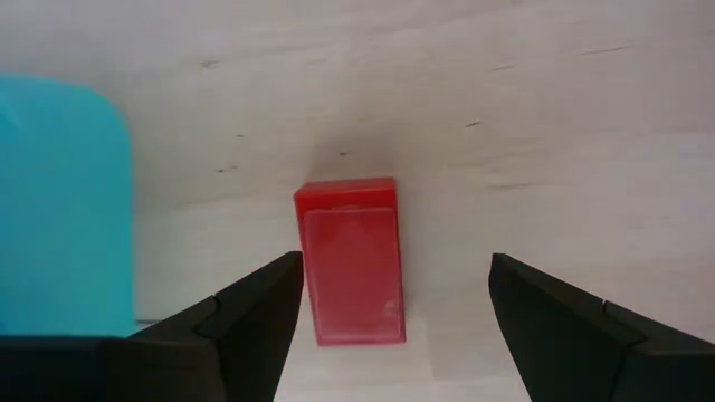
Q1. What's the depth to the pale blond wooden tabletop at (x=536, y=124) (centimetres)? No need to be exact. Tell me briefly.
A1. Roughly 13 centimeters.

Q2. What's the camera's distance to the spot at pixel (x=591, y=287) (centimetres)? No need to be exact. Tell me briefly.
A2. Approximately 14 centimeters.

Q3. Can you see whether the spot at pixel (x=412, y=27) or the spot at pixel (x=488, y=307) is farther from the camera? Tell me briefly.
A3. The spot at pixel (x=488, y=307), I'd say.

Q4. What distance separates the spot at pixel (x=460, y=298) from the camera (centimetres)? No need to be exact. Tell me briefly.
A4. 15 centimeters from the camera.

